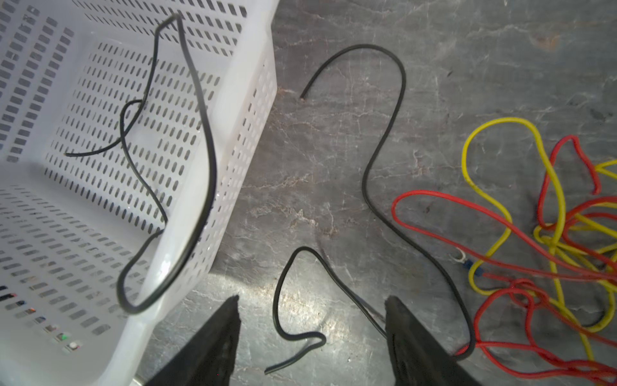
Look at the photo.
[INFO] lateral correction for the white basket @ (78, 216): left
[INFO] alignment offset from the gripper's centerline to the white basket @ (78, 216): 245mm left, 43mm down
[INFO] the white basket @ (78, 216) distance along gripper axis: 131mm
